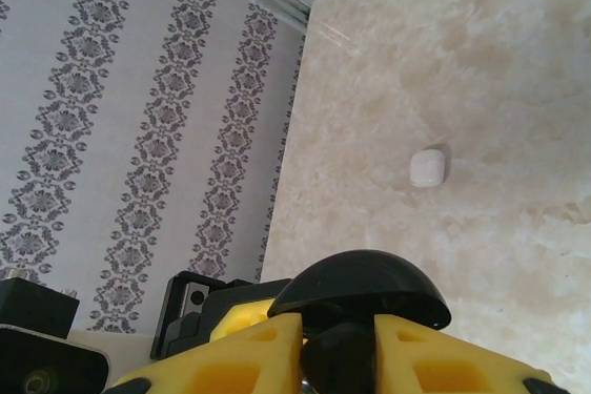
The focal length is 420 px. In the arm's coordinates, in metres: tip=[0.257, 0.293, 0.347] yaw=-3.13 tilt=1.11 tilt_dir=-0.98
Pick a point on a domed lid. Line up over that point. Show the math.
Domed lid: at (363, 285)
Spot straight below the gripper: (339, 335)
Error right in the image: about 0.007 m
Error up in the image: about 0.011 m
Image right, in the arm's axes = (cos(yaw), sin(yaw)) = (cos(-3.13), sin(-3.13)) = (-1.000, -0.012)
Image up, in the arm's axes = (-sin(yaw), cos(yaw)) = (0.012, -1.000)
Move = error right * image right + error up * image up = 0.007 * (-1.000, -0.012) + 0.011 * (0.012, -1.000) = (-0.007, -0.011) m
Target = tip + move = (0.257, 0.293) + (-0.007, -0.011) = (0.250, 0.282) m
Length of the move = sqrt((-0.007)^2 + (-0.011)^2) = 0.013 m
Lined up to begin with (within 0.02 m)? 0.013 < 0.02, so yes
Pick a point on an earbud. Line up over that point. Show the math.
Earbud: at (427, 168)
Spot straight below the gripper: (339, 335)
Error right in the image: about -0.185 m (measured in the arm's xy plane; from this camera angle, the point appears right of the landing spot)
Error up in the image: about 0.199 m
Image right, in the arm's axes = (cos(yaw), sin(yaw)) = (cos(-3.13), sin(-3.13)) = (-1.000, -0.012)
Image up, in the arm's axes = (-sin(yaw), cos(yaw)) = (0.012, -1.000)
Move = error right * image right + error up * image up = -0.185 * (-1.000, -0.012) + 0.199 * (0.012, -1.000) = (0.187, -0.197) m
Target = tip + move = (0.257, 0.293) + (0.187, -0.197) = (0.444, 0.096) m
Length of the move = sqrt(0.187^2 + (-0.197)^2) = 0.272 m
Lined up to begin with (within 0.02 m)? 0.272 >= 0.02, so no
